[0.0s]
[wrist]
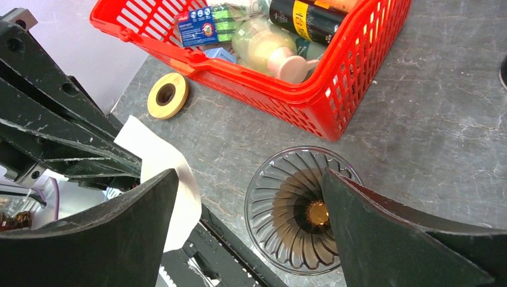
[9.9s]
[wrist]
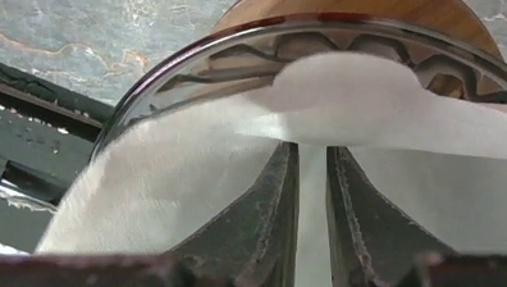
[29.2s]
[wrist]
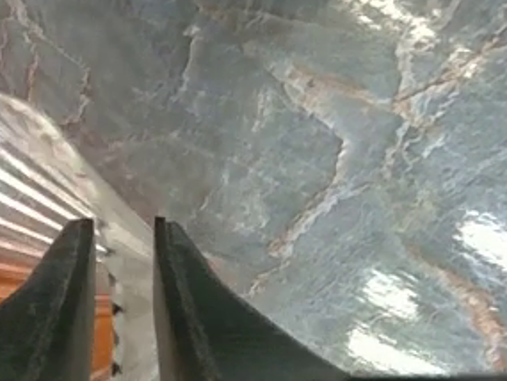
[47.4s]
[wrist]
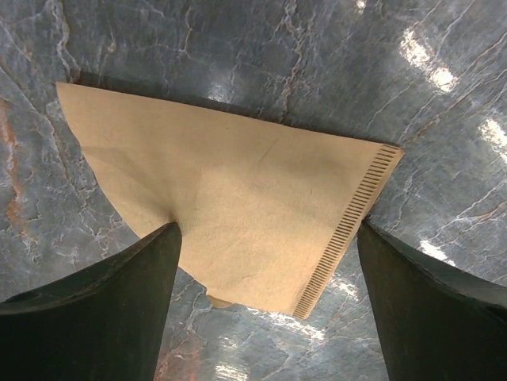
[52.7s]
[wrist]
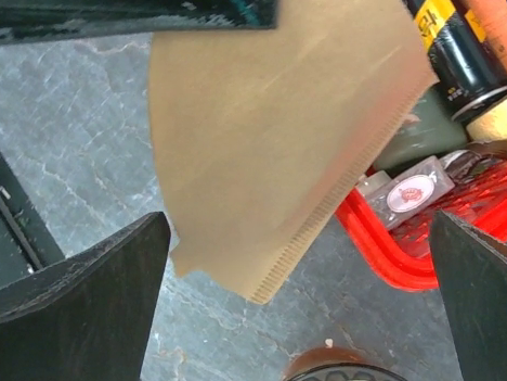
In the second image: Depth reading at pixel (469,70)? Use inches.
3.9 inches.
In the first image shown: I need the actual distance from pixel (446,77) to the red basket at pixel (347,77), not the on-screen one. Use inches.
8.3 inches.
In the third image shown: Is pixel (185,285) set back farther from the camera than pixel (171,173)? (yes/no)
No.
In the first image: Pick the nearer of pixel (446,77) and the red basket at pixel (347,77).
The red basket at pixel (347,77).
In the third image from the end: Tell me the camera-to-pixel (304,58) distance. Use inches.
5.5 inches.
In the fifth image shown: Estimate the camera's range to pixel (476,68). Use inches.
13.1 inches.
